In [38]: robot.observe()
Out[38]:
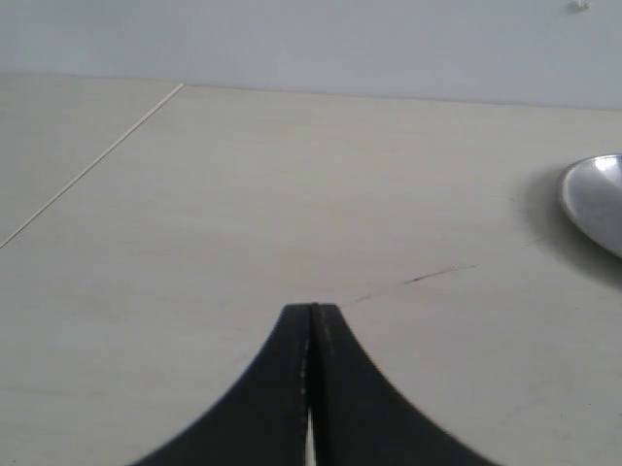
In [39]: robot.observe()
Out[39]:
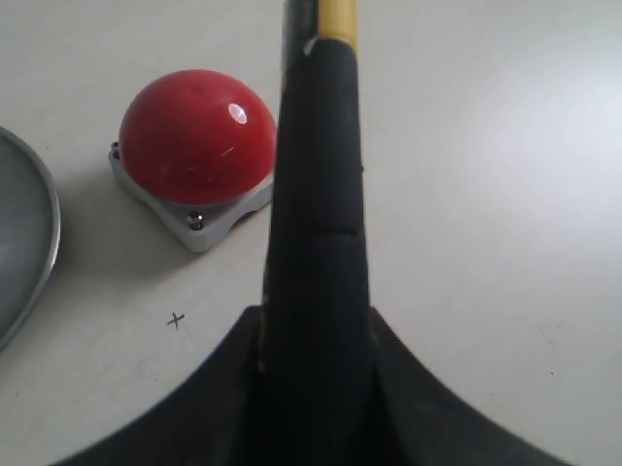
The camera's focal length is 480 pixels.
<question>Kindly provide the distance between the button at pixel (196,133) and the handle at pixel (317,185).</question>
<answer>17.2cm</answer>
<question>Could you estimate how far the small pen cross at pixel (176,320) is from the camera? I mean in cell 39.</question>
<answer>26.9cm</answer>
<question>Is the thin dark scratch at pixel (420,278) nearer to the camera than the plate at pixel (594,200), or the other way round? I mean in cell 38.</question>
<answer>the thin dark scratch</answer>
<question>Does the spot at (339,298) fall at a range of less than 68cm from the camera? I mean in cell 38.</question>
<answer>yes</answer>
